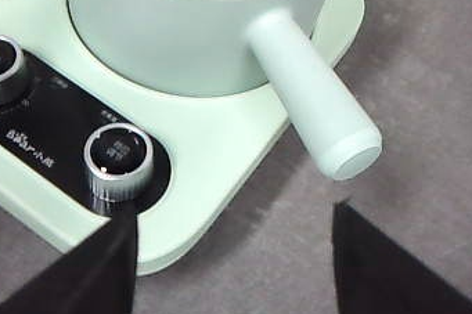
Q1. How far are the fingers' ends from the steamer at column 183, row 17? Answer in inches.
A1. 7.2

